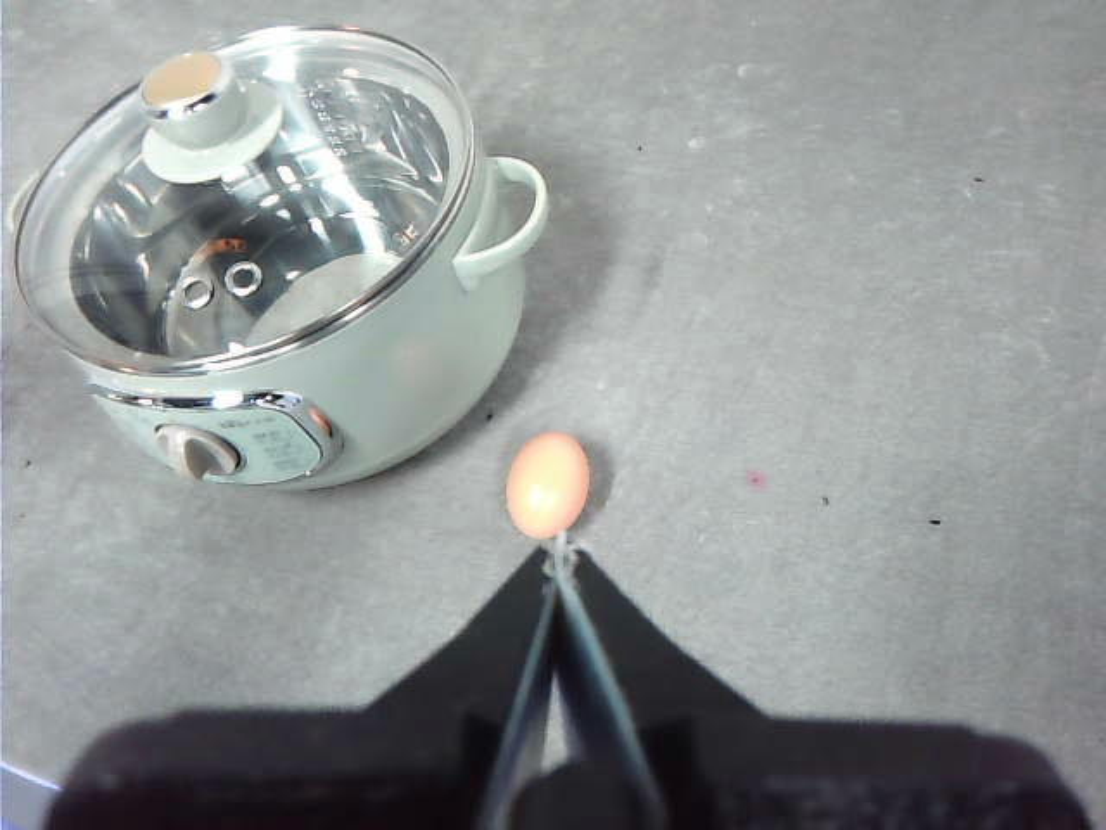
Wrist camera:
The physical width of the pot @ (344, 374) comes out to 23.4 centimeters.
A string stretched from the egg @ (548, 485) to the pot @ (344, 374) would measure 11.4 centimeters.
Measured across, the egg @ (548, 485) comes to 4.4 centimeters.
The pot @ (344, 374) is at a depth of 35.9 centimeters.
